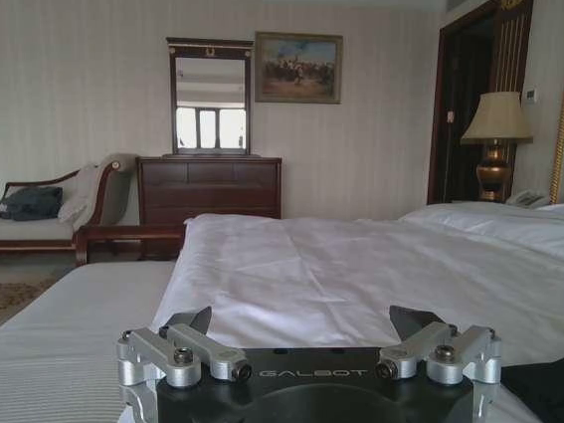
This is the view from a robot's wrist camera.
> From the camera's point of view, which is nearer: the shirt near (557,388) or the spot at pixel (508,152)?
The shirt near (557,388).
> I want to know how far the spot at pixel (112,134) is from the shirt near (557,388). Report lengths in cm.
Approx. 358.4 cm.
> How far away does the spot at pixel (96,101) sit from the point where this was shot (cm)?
Approx. 338.1 cm.
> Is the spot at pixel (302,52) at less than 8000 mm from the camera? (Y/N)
Y.
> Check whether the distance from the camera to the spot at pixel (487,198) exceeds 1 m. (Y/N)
Y.
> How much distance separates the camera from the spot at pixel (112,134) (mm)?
Approx. 3435 mm.
